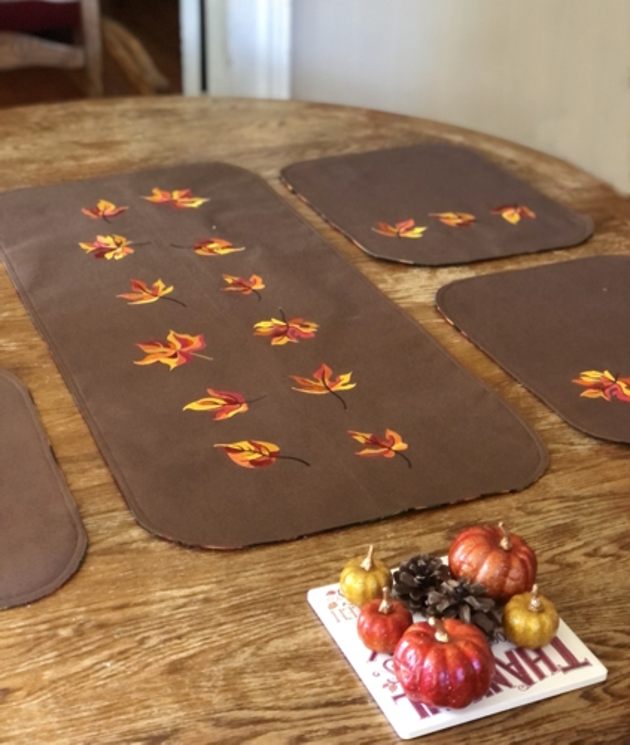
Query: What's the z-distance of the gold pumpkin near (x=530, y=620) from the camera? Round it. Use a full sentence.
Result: Looking through the camera, the gold pumpkin near (x=530, y=620) is about 4 ft away.
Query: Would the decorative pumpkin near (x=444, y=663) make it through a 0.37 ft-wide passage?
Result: yes
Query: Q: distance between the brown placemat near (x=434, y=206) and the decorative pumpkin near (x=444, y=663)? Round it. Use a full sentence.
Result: The distance from the brown placemat near (x=434, y=206) to the decorative pumpkin near (x=444, y=663) is 3 ft.
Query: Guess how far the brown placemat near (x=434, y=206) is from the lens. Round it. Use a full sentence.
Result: The brown placemat near (x=434, y=206) is at a depth of 7 ft.
